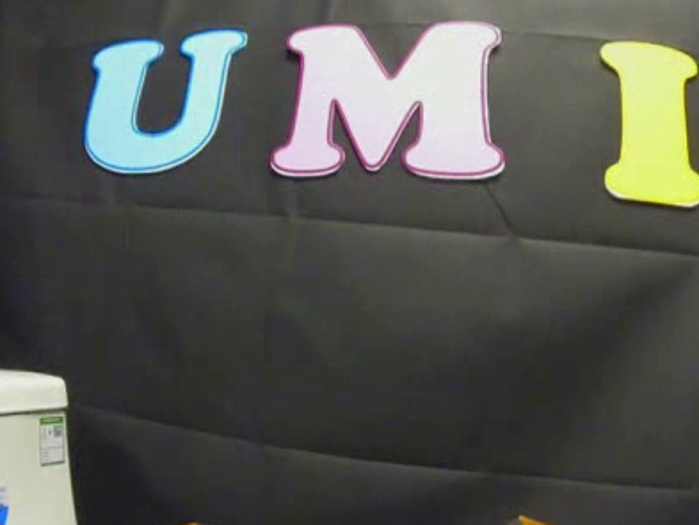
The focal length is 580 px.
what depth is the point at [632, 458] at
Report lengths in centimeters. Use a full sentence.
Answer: The distance between the lens and the point at [632, 458] is 68.7 centimeters.
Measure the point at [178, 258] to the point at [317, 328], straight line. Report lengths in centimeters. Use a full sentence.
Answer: A straight line from the point at [178, 258] to the point at [317, 328] would be 27.2 centimeters long.
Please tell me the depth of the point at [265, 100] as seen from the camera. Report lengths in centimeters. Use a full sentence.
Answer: The estimated depth of the point at [265, 100] from the camera is 94.6 centimeters.
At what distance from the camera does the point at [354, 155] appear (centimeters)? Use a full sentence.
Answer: The depth of the point at [354, 155] is 88.2 centimeters.
